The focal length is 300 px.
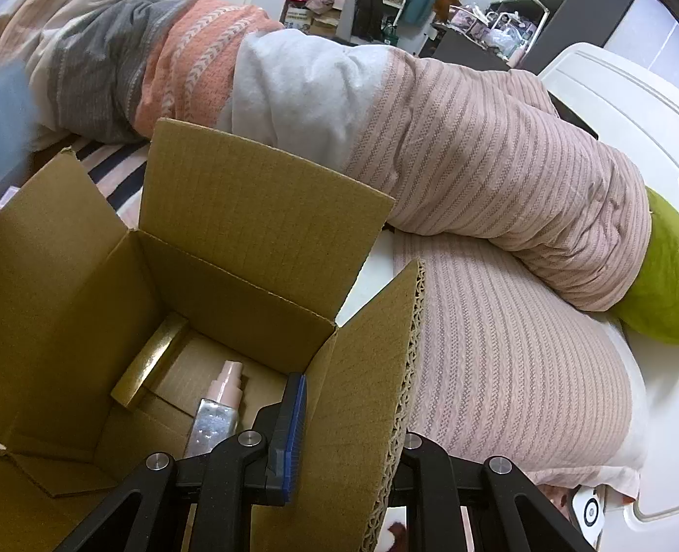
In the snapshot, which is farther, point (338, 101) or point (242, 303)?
point (338, 101)

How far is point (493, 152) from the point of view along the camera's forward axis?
9.05 inches

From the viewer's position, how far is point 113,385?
0.168m

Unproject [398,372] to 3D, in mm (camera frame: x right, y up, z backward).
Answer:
(16, -26, -77)

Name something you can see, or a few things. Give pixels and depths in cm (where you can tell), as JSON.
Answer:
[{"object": "pink-capped clear bottle", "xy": [217, 408]}, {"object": "cardboard box", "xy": [209, 286], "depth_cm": 17.2}]

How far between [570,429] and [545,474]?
1.86 inches

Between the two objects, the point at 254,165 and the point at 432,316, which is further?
the point at 432,316

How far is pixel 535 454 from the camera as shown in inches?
6.82

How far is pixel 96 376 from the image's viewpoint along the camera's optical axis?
0.145m

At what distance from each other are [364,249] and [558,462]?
25.8 centimetres

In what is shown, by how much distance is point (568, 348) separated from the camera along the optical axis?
8.85 inches

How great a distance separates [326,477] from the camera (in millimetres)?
74

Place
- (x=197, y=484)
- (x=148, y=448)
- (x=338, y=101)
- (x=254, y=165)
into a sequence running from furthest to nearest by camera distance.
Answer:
(x=338, y=101), (x=148, y=448), (x=254, y=165), (x=197, y=484)

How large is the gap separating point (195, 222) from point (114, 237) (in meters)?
0.055

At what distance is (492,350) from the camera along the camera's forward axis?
0.703ft

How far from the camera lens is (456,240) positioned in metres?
0.330

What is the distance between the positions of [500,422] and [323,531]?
0.175 metres

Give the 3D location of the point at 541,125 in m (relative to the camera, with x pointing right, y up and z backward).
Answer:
(0.208, 0.161, -0.231)
